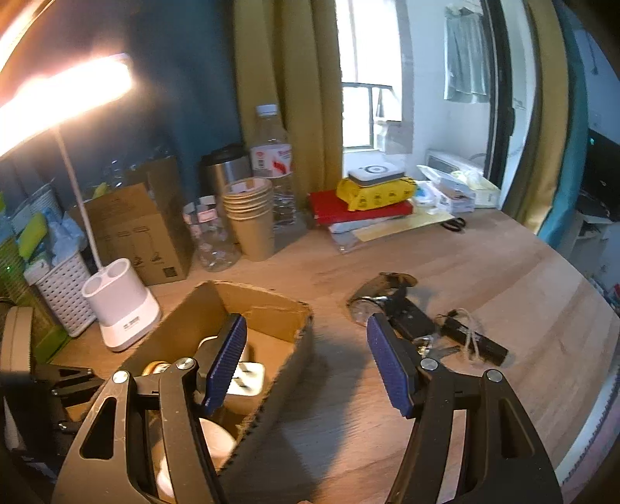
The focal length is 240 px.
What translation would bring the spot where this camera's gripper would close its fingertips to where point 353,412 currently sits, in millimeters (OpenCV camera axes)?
(40, 103, 45)

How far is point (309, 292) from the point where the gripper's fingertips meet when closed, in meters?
0.176

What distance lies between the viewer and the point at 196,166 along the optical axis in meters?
0.359

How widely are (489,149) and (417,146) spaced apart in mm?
1470

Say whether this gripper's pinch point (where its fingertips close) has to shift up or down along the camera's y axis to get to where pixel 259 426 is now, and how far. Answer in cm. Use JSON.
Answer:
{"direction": "down", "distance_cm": 8.2}

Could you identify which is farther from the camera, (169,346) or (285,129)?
(285,129)

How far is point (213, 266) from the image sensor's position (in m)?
0.347

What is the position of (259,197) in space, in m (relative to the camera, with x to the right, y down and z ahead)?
(-0.062, -0.074, 0.309)

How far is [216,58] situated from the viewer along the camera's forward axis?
27.0 centimetres

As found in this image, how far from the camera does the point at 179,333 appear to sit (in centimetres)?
20.6

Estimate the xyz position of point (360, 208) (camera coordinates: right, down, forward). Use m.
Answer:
(0.090, -0.074, 0.386)

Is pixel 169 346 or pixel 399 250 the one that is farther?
pixel 399 250

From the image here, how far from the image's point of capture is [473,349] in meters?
0.186

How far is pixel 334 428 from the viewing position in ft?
0.538

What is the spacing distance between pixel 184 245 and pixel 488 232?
55.3 cm

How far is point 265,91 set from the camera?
32.2 centimetres

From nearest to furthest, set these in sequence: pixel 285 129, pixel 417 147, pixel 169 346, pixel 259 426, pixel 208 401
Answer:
pixel 208 401
pixel 259 426
pixel 169 346
pixel 285 129
pixel 417 147

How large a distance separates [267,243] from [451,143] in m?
2.513

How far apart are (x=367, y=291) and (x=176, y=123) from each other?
377 millimetres

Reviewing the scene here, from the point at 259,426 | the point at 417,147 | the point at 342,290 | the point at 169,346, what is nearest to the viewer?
the point at 259,426

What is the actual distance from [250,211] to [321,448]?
287 mm

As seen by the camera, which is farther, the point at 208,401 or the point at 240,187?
the point at 240,187

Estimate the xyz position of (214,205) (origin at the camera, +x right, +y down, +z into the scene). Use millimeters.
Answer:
(-133, -69, 321)

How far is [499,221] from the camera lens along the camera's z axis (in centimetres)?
39.1

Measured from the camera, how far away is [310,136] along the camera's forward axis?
1.304 feet

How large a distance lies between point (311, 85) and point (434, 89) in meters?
2.228

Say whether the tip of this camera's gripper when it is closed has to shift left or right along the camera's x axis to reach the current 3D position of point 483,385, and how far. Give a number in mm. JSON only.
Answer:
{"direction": "right", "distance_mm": 61}
